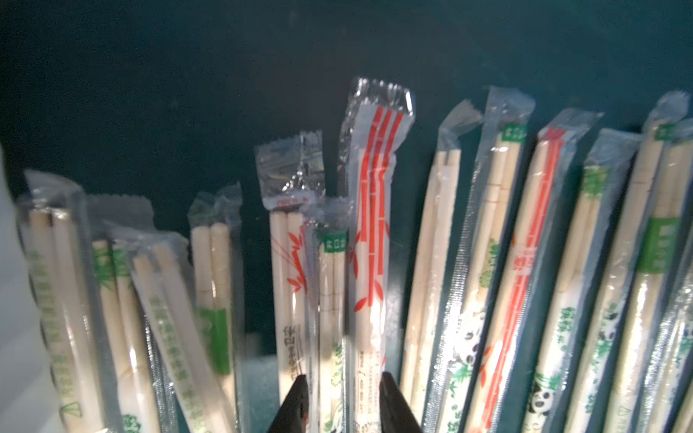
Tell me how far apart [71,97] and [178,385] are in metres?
0.092

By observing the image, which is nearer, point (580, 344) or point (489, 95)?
point (489, 95)

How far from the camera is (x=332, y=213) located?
85mm

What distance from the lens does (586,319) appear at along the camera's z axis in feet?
0.433

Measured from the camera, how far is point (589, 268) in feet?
0.399

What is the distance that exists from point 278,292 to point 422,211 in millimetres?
59

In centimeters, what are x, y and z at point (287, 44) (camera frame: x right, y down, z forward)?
(-1.8, -4.8, 7.9)

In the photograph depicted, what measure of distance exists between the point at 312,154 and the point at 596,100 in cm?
11.2

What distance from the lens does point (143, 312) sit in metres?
0.089

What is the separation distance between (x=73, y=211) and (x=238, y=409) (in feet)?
0.294

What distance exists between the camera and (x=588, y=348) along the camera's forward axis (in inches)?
5.27

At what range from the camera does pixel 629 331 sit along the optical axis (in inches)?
5.36

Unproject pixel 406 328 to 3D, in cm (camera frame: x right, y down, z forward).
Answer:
(2.6, 4.5, 11.0)

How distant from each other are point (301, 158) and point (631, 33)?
0.423ft

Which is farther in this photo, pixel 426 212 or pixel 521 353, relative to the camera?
pixel 521 353

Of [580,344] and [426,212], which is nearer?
[426,212]

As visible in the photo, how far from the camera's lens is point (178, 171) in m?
0.081

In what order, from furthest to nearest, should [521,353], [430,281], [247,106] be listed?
[521,353]
[430,281]
[247,106]

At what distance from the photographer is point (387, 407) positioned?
7.2 centimetres

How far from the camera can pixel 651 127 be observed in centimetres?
10.8

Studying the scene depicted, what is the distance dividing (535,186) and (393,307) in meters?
0.073

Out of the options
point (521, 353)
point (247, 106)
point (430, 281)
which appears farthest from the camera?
point (521, 353)

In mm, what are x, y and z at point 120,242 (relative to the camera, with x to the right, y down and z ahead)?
(-73, 8, 82)
